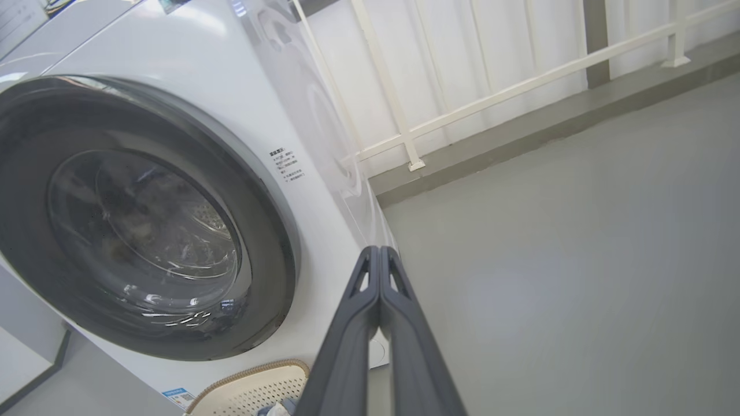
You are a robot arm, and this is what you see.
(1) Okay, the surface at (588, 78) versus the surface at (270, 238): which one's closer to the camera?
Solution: Comparing the surface at (588, 78) and the surface at (270, 238), the smaller distance from the camera belongs to the surface at (270, 238).
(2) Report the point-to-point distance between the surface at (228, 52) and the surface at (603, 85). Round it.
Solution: distance from the surface at (228, 52) to the surface at (603, 85) is roughly 144 cm
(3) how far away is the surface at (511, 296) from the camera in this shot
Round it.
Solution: In this image, the depth of the surface at (511, 296) is roughly 59 cm.
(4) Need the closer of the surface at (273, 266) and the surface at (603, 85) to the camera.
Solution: Comparing the surface at (273, 266) with the surface at (603, 85), the nearer to the camera is the surface at (273, 266).
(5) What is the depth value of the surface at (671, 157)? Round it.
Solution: The distance from the camera to the surface at (671, 157) is 72 cm.
